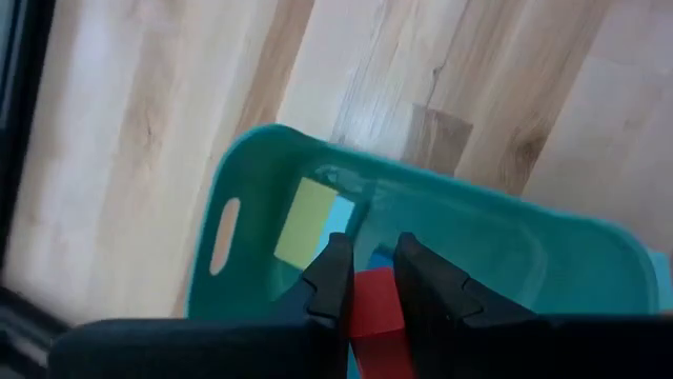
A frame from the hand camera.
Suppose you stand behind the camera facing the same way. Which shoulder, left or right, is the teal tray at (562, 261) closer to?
right
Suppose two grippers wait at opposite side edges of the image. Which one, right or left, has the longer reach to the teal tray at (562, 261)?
left
